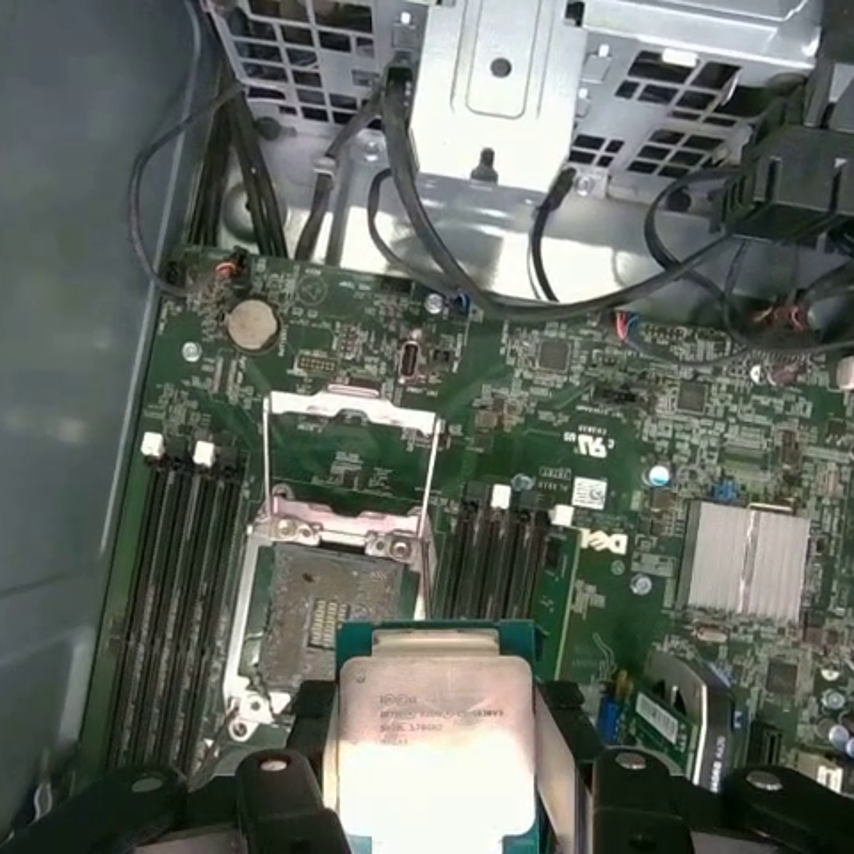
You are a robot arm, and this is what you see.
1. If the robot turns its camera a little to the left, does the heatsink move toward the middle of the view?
no
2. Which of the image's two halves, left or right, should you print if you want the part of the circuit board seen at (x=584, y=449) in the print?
right
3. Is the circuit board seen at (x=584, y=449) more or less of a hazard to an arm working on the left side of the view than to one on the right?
less
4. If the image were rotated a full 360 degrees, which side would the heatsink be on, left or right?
right
